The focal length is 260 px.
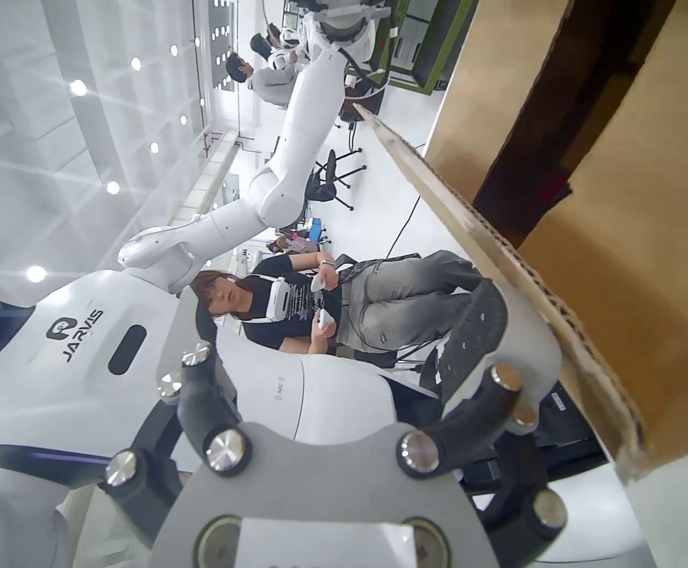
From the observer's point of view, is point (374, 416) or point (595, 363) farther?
point (374, 416)

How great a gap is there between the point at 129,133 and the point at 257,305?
5.040 meters

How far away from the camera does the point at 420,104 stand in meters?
1.891

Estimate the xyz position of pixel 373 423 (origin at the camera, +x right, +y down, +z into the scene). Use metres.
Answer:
(0.064, 0.256, 0.440)

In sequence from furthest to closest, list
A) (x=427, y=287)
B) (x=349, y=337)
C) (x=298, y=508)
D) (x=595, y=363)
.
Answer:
(x=349, y=337) → (x=427, y=287) → (x=595, y=363) → (x=298, y=508)

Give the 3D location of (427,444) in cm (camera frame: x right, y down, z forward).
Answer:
(2.0, 3.8, 5.6)

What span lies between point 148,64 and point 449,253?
598.8 centimetres

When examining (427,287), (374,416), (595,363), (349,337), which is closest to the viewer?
(595,363)

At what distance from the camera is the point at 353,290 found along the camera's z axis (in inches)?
42.40

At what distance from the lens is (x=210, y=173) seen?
5829 millimetres

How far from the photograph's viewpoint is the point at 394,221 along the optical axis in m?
2.183

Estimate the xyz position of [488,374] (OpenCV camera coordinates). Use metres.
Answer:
(0.042, 0.027, 0.069)

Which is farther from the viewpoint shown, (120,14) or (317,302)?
(120,14)

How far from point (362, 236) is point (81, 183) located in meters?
4.109

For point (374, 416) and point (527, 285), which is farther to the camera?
point (374, 416)

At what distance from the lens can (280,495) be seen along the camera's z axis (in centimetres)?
5.0

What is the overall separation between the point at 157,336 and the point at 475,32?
1.715ft

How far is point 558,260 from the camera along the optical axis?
0.207 metres

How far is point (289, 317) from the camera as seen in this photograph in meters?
1.027

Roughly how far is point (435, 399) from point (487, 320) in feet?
2.519

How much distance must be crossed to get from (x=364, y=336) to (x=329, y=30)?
908mm

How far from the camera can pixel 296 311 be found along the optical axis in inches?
40.98

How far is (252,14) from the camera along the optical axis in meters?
4.758
